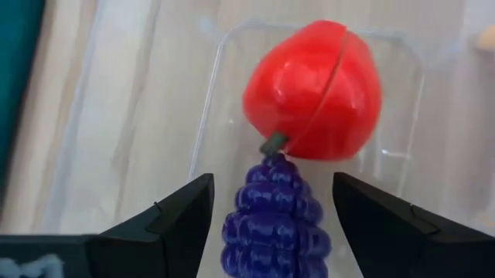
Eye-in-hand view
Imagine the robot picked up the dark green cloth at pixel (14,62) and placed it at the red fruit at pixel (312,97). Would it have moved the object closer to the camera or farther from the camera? Closer
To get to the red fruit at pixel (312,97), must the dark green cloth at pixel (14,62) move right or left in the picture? Right
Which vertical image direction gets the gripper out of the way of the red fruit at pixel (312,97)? Down
